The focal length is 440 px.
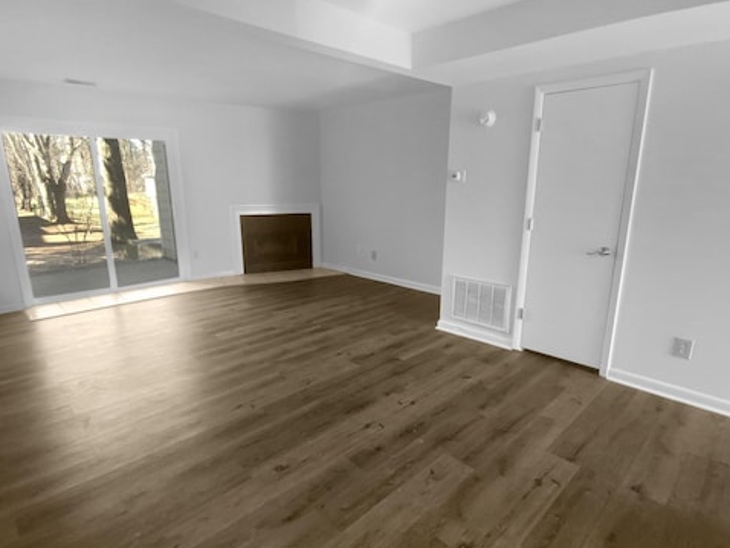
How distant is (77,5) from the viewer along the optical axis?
2.79 metres

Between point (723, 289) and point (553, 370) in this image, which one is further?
point (553, 370)

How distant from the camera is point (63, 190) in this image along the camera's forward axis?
5306 millimetres

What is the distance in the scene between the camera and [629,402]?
2.93 meters

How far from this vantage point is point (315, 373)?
334 centimetres

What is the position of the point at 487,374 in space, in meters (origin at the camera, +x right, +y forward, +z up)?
(0.94, 3.33, -0.78)

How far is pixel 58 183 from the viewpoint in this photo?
527cm

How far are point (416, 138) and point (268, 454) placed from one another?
454 centimetres

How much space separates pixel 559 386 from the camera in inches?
123

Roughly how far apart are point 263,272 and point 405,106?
128 inches

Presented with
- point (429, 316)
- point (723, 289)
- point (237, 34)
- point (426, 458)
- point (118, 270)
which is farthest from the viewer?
point (118, 270)

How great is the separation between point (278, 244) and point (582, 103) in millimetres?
4926

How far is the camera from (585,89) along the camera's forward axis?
3268mm

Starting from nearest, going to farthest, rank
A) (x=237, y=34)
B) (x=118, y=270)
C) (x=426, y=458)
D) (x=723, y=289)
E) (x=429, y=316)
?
1. (x=426, y=458)
2. (x=723, y=289)
3. (x=237, y=34)
4. (x=429, y=316)
5. (x=118, y=270)

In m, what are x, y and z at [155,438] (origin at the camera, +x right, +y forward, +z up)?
(-1.19, 2.42, -0.94)

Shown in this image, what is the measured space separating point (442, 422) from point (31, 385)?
2896 mm

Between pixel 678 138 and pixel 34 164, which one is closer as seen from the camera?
pixel 678 138

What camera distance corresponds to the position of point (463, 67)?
11.2 ft

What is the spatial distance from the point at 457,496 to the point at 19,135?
5.75 m

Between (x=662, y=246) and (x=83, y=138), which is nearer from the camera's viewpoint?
(x=662, y=246)

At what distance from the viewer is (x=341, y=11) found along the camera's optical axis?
2922 millimetres

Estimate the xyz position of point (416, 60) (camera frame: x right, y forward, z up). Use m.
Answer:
(0.38, 3.40, 1.56)

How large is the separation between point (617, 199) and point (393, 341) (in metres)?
2.10
